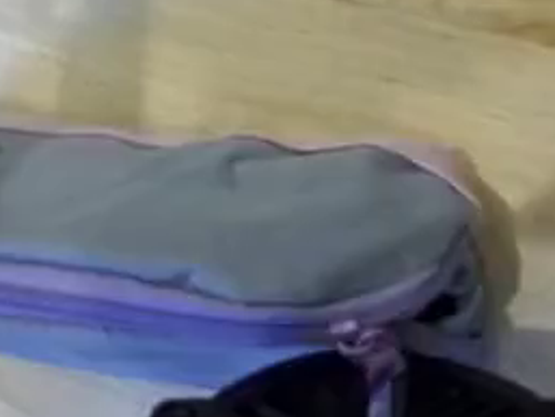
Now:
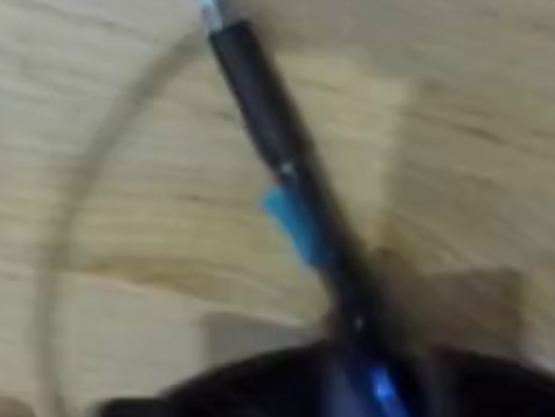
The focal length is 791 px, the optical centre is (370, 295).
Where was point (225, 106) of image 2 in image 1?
out of view
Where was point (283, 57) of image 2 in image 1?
out of view
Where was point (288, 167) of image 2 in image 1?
out of view
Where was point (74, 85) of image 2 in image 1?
out of view
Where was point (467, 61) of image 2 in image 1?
out of view
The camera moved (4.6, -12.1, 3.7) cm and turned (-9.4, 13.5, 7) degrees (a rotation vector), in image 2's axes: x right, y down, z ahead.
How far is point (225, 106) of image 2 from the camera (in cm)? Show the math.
Match in image 1: out of view, so can't triangulate
Depth by eye ≈ 19.4 cm
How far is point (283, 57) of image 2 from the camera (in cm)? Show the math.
Match in image 1: out of view, so can't triangulate
Depth by eye ≈ 19.1 cm
